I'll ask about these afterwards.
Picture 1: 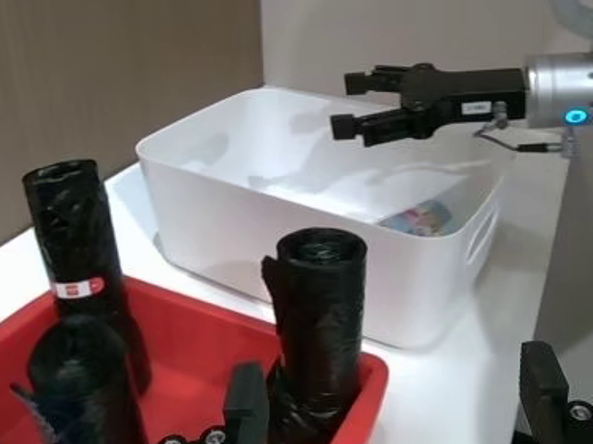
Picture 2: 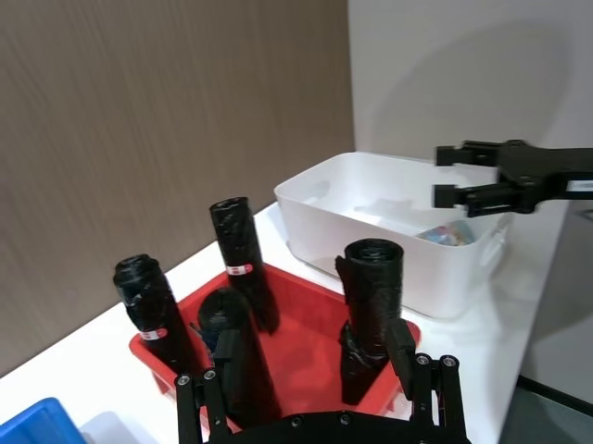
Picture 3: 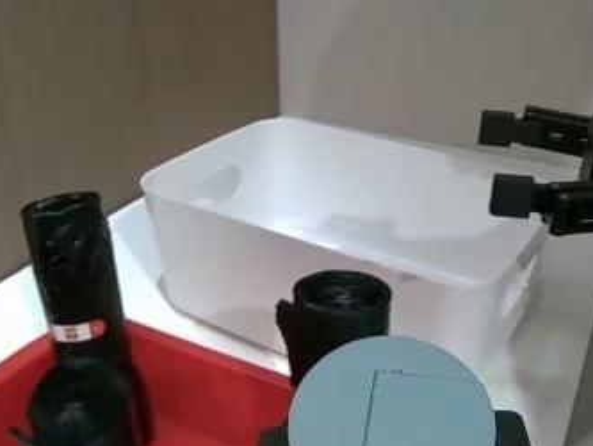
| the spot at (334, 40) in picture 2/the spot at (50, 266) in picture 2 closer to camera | The spot at (50, 266) in picture 2. |
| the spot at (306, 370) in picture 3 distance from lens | 33.7cm. |
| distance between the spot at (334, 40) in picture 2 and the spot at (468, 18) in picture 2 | 27.5cm. |
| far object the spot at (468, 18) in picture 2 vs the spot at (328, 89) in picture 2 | The spot at (328, 89) in picture 2. |
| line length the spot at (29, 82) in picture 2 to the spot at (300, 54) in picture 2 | 49.2cm. |
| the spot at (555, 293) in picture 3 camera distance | 61.9cm. |
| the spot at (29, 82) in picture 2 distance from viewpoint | 40.6cm. |
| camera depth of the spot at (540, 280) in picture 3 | 63.6cm. |
